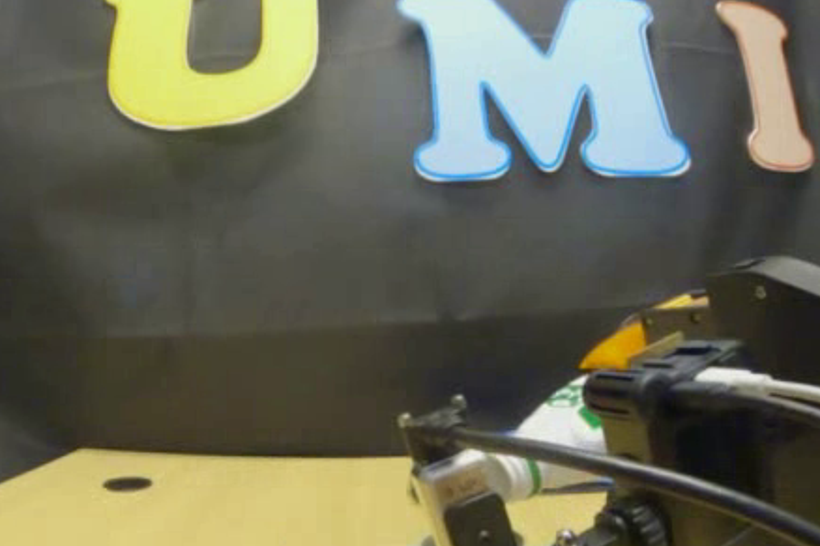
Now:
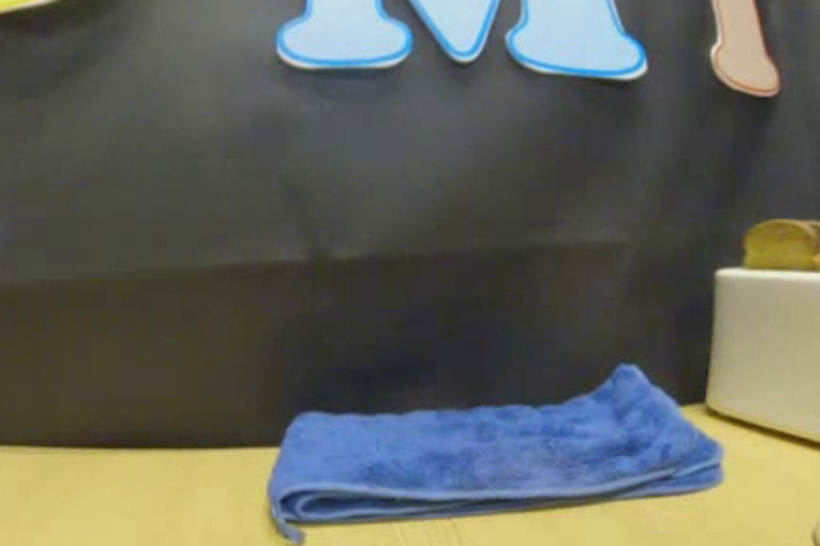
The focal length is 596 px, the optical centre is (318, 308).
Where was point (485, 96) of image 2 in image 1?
[567, 195]
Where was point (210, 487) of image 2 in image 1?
[368, 487]
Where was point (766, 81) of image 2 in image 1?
[799, 158]
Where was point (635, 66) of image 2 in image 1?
[681, 164]
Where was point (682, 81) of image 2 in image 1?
[724, 166]
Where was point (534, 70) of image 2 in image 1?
[602, 174]
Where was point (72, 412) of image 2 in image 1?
[261, 428]
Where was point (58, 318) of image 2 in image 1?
[257, 359]
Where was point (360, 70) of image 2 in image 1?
[475, 181]
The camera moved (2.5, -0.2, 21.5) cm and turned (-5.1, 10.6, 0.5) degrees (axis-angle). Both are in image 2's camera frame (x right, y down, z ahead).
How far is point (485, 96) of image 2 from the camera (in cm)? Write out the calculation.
In image 1: (567, 195)
Lens distortion: too large to triangulate
Depth ≈ 51.5 cm
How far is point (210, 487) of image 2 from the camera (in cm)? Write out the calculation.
In image 1: (368, 487)
Lens distortion: too large to triangulate
Depth ≈ 46.2 cm
